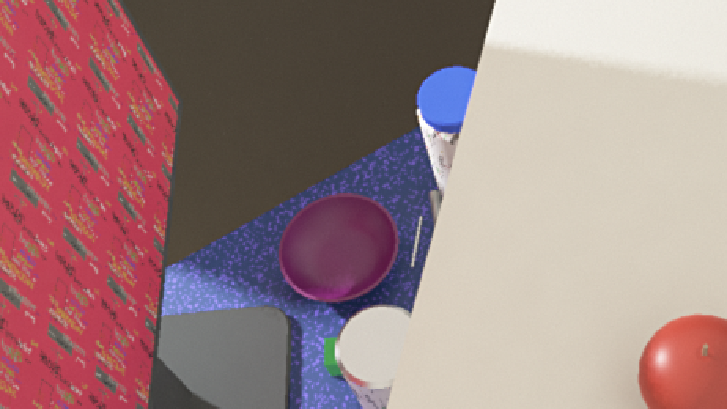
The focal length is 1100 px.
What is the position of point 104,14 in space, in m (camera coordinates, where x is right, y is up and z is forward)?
(-0.204, 0.149, 0.883)

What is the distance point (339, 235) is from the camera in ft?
3.49

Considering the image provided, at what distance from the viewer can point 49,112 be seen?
76.8cm

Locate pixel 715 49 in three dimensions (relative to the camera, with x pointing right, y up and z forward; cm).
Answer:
(24.2, 10.7, 75.5)

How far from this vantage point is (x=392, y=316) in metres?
0.89

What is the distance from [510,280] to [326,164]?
93.1cm

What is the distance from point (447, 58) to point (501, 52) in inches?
30.59

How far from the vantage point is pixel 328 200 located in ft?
3.48

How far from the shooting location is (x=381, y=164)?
1.10 meters

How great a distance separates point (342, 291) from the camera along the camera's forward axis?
1.03m

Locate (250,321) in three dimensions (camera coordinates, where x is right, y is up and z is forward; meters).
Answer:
(-0.105, -0.110, 1.030)

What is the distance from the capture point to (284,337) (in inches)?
39.91

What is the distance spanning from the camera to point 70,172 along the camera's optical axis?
0.79 meters

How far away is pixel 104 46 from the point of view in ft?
2.87
